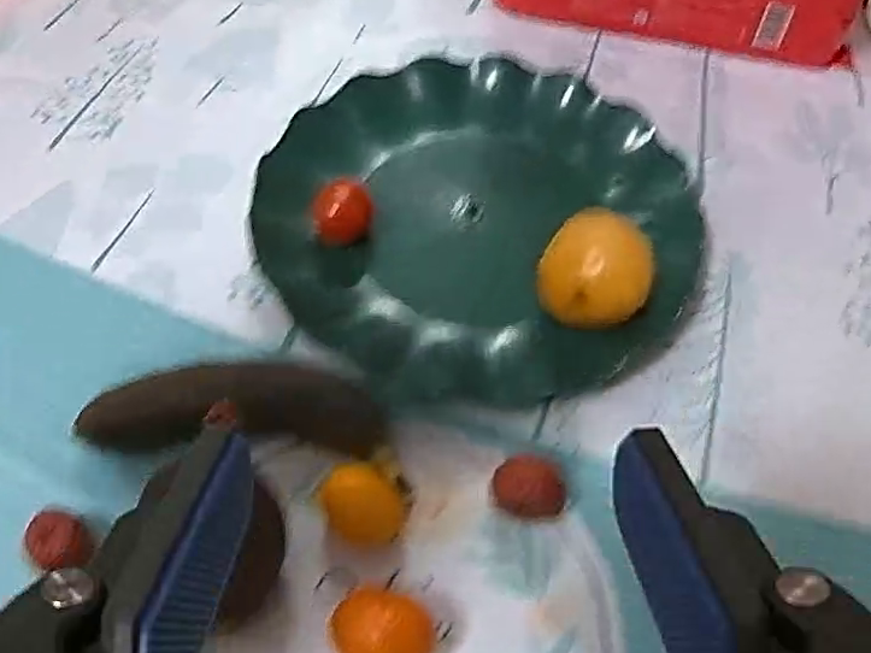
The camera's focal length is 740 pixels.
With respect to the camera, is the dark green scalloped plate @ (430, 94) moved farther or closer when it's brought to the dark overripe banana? closer
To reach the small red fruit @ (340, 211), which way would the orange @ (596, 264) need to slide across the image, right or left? left
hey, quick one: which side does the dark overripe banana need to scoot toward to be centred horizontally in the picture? right
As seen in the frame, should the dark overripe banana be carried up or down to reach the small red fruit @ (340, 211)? up
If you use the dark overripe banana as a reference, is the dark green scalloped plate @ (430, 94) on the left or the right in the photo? right
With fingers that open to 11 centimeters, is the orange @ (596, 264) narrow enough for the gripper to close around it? yes
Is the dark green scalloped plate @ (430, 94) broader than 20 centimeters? yes
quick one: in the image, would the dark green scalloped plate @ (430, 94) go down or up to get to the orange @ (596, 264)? down
